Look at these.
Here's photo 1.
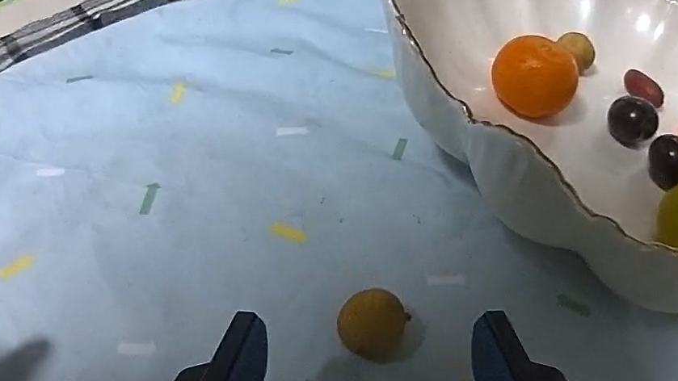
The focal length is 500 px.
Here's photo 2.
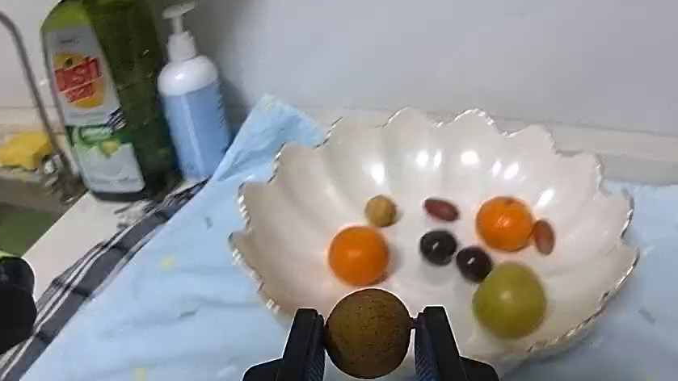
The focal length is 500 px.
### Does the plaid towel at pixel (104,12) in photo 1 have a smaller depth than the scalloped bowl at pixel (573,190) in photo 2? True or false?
True

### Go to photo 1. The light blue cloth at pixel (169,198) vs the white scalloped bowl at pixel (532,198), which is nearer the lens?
white scalloped bowl

